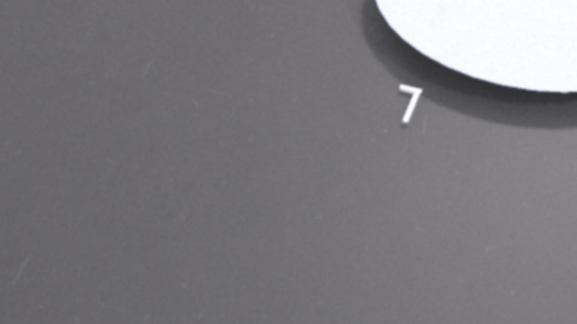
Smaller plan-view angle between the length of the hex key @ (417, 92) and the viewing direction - 18°
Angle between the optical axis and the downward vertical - 48°
